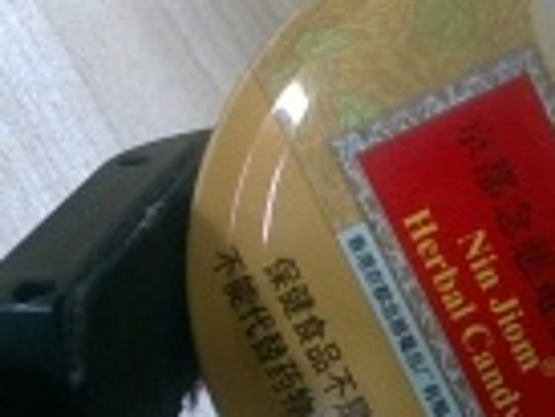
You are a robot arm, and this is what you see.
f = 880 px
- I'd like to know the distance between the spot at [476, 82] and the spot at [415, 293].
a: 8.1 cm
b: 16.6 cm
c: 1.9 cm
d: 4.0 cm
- c: 1.9 cm
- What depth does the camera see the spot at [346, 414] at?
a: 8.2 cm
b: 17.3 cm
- a: 8.2 cm
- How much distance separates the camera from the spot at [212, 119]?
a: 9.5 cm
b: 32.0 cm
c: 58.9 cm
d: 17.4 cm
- d: 17.4 cm
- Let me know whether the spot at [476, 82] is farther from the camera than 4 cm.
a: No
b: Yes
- b: Yes
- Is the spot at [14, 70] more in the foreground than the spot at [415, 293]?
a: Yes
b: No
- b: No
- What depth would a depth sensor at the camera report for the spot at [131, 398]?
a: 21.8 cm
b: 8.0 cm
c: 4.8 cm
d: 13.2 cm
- b: 8.0 cm
